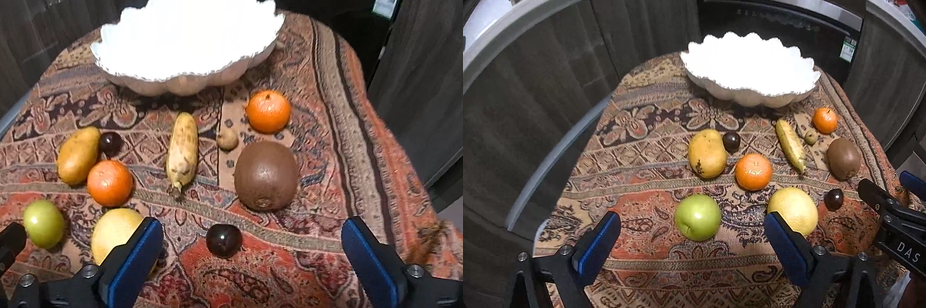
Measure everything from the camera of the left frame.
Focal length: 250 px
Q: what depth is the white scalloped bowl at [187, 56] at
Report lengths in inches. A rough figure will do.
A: 14
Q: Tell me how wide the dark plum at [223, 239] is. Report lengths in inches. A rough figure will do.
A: 1
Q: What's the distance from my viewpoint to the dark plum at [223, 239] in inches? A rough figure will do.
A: 7
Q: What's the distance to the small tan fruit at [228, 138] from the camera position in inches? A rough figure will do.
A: 10
